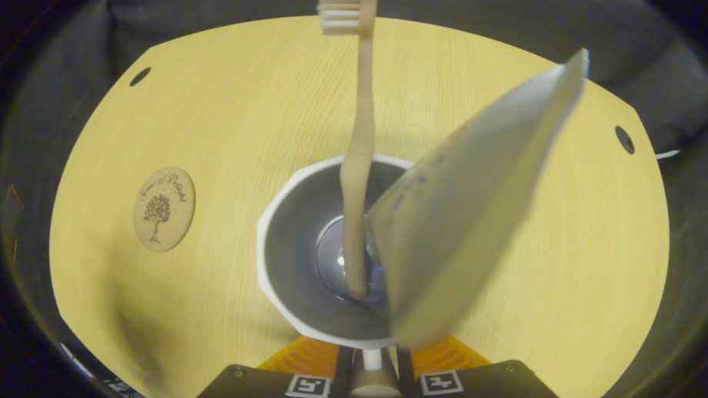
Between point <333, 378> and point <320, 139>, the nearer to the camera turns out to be point <333, 378>.
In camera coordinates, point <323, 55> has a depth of 266 millimeters.
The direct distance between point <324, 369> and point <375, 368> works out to 22 millimeters.
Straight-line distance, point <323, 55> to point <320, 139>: 153 millimeters.
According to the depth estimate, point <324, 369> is 78 millimeters from the camera.
